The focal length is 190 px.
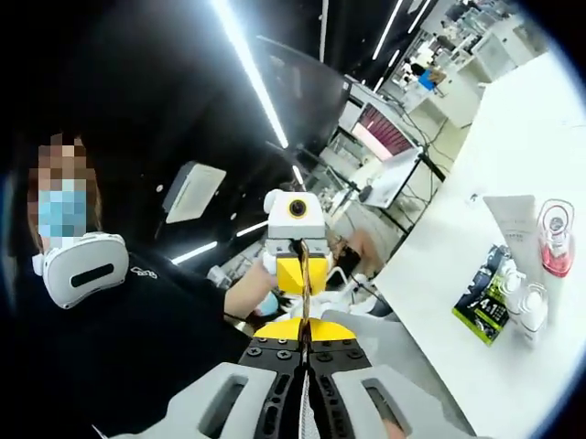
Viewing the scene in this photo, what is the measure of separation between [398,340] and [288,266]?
0.993 feet

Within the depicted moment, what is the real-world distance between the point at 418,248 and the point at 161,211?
3229mm

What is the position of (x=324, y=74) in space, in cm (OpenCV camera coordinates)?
(5.3, -43.5, 42.0)

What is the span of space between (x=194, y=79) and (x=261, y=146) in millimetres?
2291

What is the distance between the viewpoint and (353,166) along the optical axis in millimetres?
4880

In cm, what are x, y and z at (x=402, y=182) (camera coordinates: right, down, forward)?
(31.8, -14.8, 56.9)

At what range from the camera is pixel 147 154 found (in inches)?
61.63

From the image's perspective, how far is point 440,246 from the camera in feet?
1.26

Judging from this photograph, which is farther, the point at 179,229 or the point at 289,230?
the point at 179,229

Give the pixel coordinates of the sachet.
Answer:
(483, 304)

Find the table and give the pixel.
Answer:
(540, 128)

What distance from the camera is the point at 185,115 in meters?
1.69

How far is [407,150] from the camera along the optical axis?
0.59m

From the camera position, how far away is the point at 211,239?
4.54 meters

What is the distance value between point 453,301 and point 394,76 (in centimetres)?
550.1

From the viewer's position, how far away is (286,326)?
0.09 metres

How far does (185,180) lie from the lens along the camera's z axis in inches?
86.09

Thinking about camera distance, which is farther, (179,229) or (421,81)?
(179,229)
